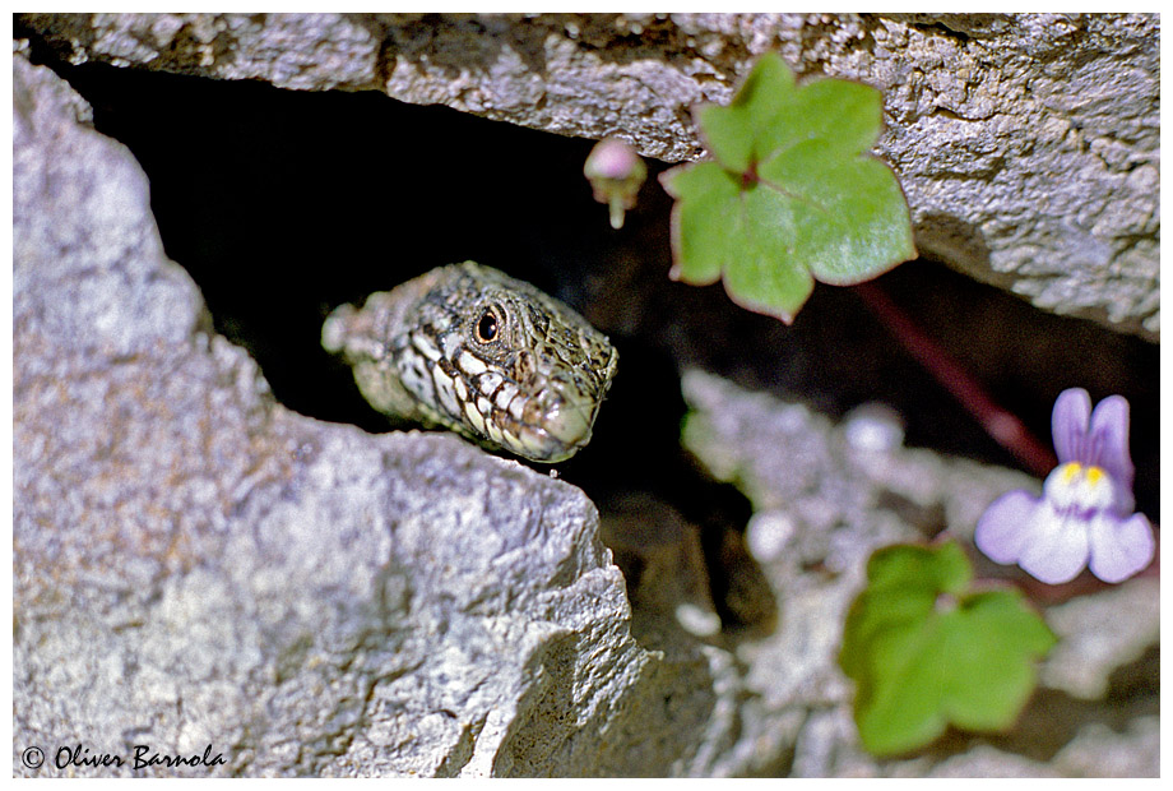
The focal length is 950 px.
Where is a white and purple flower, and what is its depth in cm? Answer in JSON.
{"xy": [1076, 503], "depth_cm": 6.6}
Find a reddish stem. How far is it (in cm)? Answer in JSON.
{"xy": [960, 383], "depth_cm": 7.8}
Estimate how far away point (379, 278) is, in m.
0.076
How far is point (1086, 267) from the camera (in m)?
0.061
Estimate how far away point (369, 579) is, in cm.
4.7
